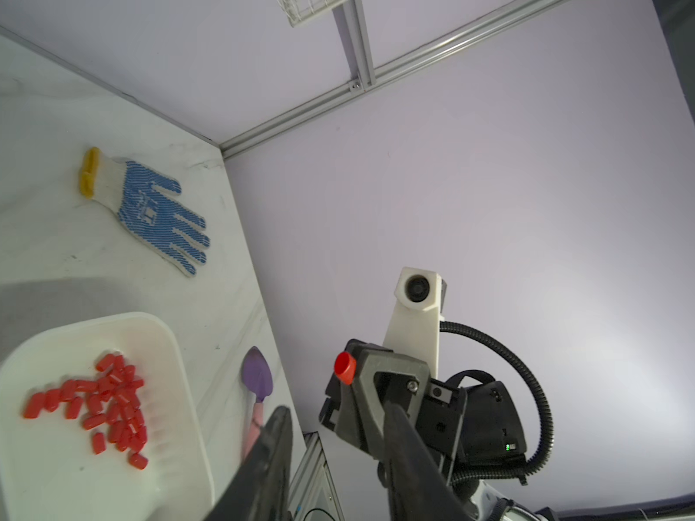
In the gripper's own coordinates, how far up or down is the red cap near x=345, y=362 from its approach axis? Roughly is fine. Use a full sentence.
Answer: The TCP, moving up or down in the gripper frame to center on the red cap near x=345, y=362, needs to go 3 centimetres down.
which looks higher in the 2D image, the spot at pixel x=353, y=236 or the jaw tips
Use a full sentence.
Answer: The spot at pixel x=353, y=236 is higher in the 2D image.
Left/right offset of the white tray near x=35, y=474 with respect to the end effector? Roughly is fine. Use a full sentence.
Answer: The left-right offset of the white tray near x=35, y=474 with respect to the end effector is 26 centimetres to the left.
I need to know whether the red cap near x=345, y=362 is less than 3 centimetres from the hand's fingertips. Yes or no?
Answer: No
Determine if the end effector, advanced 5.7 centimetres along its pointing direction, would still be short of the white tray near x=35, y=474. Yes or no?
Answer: Yes
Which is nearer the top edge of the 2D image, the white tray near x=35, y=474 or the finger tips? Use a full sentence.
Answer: The finger tips are closer to the top edge than the white tray near x=35, y=474.
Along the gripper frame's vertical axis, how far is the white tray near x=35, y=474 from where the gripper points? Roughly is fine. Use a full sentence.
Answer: The TCP, moving up or down in the gripper's own frame to center on the white tray near x=35, y=474, needs to go 18 centimetres down.
